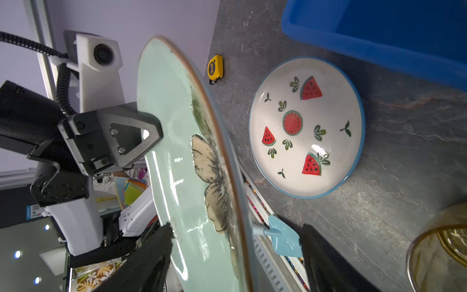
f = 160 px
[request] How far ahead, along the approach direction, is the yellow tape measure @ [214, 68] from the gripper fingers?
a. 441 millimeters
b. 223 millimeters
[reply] a. 441 millimeters
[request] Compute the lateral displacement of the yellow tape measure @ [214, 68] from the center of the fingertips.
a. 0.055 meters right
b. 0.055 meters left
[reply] b. 0.055 meters left
